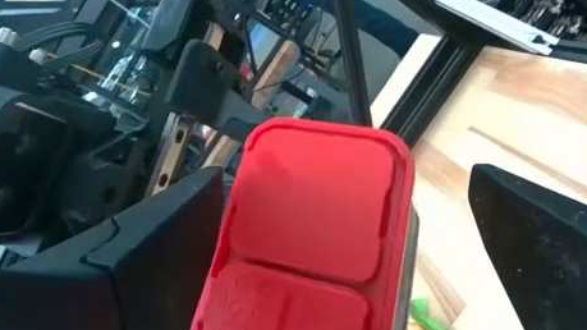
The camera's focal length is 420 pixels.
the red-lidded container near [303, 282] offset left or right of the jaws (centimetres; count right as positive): -1.3
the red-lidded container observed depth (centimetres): 9.8
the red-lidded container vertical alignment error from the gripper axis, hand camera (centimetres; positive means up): -1.6
